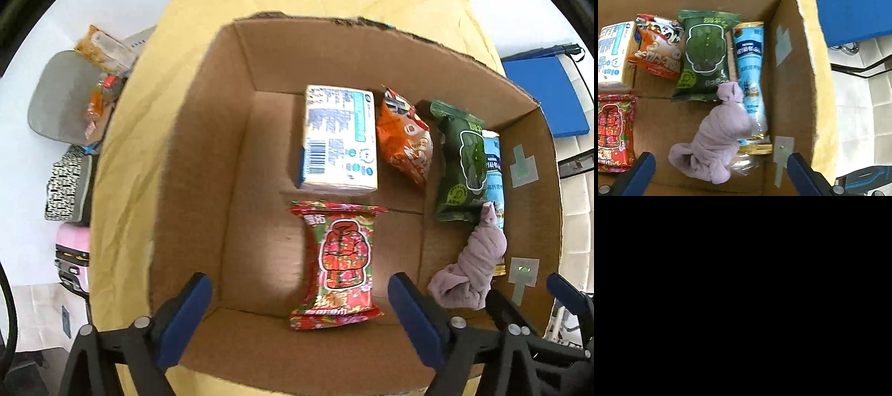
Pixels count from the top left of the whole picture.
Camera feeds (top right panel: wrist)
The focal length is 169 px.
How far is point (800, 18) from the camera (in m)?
0.125
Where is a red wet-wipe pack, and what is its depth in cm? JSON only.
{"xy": [612, 131], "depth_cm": 18.1}
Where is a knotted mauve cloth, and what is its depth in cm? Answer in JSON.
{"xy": [719, 140], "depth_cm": 15.7}
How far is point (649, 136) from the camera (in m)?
0.202
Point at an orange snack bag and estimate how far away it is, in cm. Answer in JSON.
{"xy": [658, 47], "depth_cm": 18.1}
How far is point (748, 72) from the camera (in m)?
0.188
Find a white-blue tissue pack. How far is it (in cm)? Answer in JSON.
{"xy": [612, 55], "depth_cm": 17.5}
